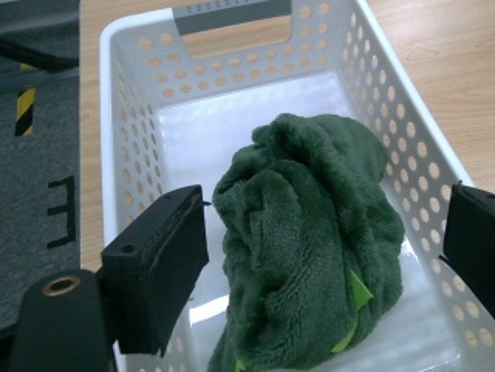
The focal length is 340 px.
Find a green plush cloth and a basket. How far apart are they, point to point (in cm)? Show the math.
Green plush cloth: at (310, 217), depth ~ 13.6 cm
Basket: at (187, 104), depth ~ 27.5 cm
Difference in the image plane ~ 12.2 cm
Depth difference = 27.5 - 13.6 = 13.9 cm
Total distance = sqrt(difference in the image plane**2 + depth difference**2) = sqrt(12.2**2 + 13.9**2) = 18.5 cm
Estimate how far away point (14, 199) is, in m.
0.901
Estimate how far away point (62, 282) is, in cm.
6.3
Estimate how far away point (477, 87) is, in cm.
28.7
